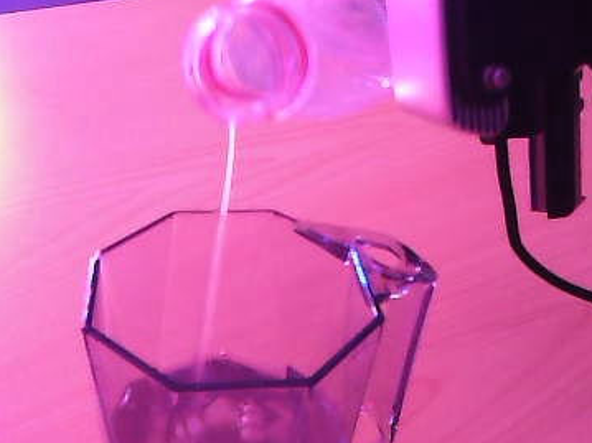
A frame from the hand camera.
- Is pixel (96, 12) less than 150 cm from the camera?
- Yes
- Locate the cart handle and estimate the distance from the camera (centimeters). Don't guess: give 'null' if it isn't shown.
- null
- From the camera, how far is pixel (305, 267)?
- Around 23.4 cm
